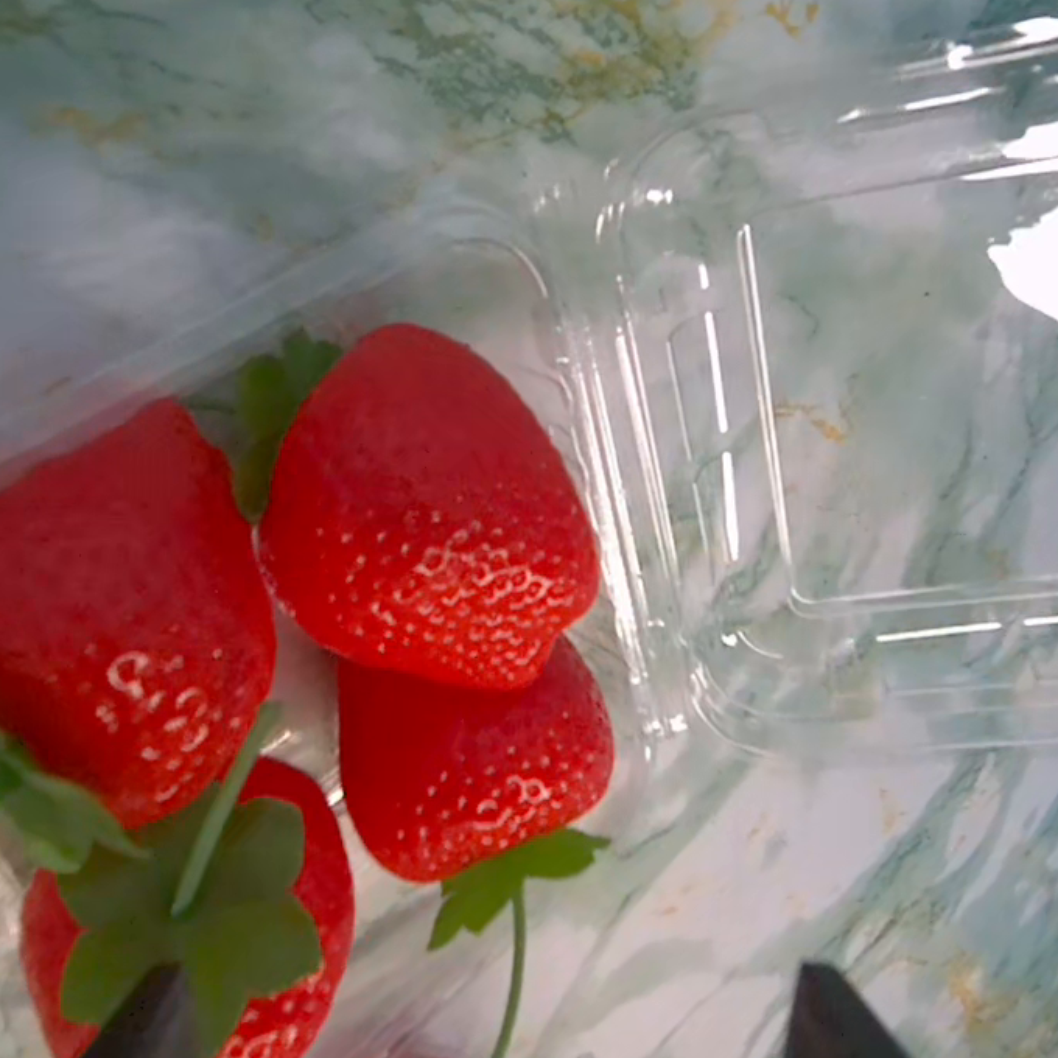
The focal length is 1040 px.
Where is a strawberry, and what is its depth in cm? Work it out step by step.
Location: (427, 542)
Endpoints: (359, 340), (472, 686)
Span in the image = sqrt((472 - 359)^2 + (686 - 340)^2) = 364 px
True span ≈ 4.3 cm
Distance = focal length * true span / span in the image = 1040 * 4.3 / 364 = 12.3 cm
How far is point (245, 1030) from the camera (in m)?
0.126
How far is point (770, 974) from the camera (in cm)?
26.9
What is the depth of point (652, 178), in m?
0.174
